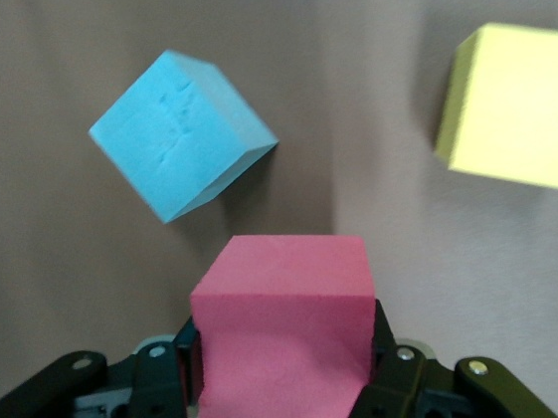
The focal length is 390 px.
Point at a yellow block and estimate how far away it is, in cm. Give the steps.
Position in the image: (537, 111)
Endpoints: (527, 182), (552, 31)
Apparent span = √((552 - 527)² + (182 - 31)²) = 153 px
Physical span ≈ 5.9 cm
Depth = focal length × physical span / apparent span = 390 × 5.9 / 153 = 15.0 cm
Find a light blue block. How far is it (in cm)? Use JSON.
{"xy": [181, 133], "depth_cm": 18.5}
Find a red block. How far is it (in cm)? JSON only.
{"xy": [283, 304], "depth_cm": 12.0}
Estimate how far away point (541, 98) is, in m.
0.152
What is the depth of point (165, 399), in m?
0.086
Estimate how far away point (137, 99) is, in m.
0.186
